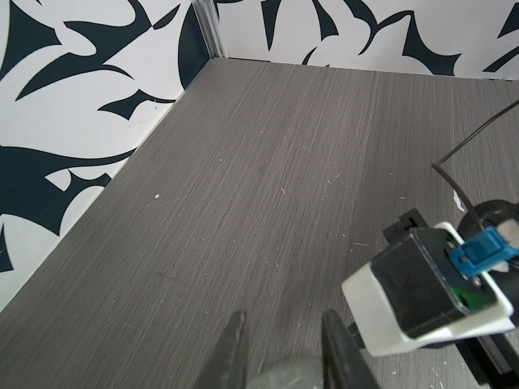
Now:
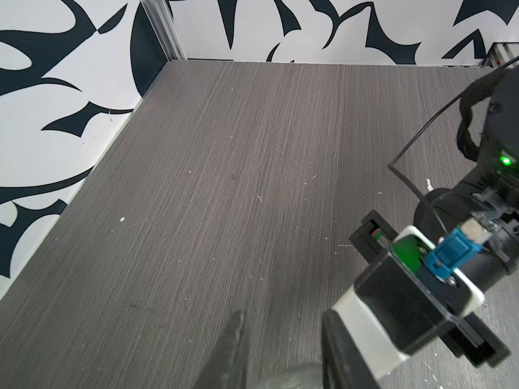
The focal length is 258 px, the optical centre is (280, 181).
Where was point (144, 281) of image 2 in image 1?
[170, 253]
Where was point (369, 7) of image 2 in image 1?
[409, 15]
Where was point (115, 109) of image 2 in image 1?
[160, 98]
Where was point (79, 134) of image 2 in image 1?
[127, 117]
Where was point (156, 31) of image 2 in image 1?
[202, 30]
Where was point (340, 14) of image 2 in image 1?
[379, 21]
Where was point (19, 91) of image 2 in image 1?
[84, 74]
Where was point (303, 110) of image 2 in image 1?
[333, 112]
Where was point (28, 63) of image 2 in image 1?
[93, 51]
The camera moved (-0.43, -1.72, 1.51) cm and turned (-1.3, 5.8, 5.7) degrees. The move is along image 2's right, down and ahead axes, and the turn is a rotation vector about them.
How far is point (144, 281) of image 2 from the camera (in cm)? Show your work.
In image 1: (170, 253)
Lens distortion: small, but non-square pixels can throw off triangulation
Depth: about 33.2 cm
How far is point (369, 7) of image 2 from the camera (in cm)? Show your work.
In image 1: (409, 15)
Lens distortion: small, but non-square pixels can throw off triangulation
Depth: about 49.5 cm
